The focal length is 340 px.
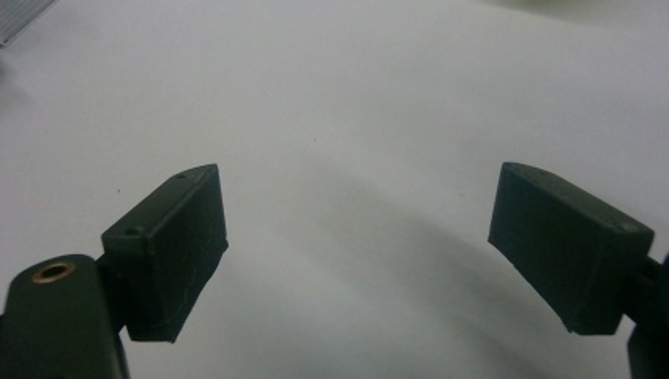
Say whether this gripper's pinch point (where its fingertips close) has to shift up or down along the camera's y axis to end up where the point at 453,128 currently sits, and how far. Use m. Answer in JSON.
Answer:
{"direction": "up", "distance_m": 0.034}

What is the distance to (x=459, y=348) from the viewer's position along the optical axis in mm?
116

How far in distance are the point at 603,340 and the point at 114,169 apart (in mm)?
238

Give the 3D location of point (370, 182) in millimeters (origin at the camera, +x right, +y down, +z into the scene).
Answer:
(16, -3, 153)

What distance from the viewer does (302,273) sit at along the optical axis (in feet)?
0.468

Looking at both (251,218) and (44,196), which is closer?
(251,218)

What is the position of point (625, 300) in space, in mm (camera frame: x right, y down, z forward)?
(58, 22, 67)

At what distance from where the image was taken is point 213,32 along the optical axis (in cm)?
23.1

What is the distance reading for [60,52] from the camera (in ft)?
0.893

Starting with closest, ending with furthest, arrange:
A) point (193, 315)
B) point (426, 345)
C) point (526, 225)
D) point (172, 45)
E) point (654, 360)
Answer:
point (654, 360), point (526, 225), point (426, 345), point (193, 315), point (172, 45)

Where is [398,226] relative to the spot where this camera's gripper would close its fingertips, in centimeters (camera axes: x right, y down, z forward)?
(1.8, 0.9, 2.8)

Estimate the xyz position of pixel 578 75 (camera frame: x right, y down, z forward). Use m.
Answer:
(0.107, -0.050, 0.148)

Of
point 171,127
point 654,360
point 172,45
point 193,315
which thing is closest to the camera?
point 654,360

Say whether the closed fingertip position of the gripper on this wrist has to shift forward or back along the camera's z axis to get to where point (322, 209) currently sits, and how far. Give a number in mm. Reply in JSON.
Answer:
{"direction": "forward", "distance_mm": 41}

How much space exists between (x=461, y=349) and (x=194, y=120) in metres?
0.176

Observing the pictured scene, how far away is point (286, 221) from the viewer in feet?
0.509

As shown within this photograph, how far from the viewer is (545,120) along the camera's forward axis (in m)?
0.143

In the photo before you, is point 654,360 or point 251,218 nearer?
point 654,360

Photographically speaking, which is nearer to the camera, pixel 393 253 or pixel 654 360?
pixel 654 360

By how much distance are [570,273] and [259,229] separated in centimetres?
11.9

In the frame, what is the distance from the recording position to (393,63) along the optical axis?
0.586 feet

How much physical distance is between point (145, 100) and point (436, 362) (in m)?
0.219

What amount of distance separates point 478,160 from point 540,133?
0.027 metres

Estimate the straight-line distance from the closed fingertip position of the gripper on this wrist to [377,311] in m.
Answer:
0.043

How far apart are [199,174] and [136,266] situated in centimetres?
3.0

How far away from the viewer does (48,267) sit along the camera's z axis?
6.6 cm

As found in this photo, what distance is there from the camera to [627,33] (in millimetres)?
151
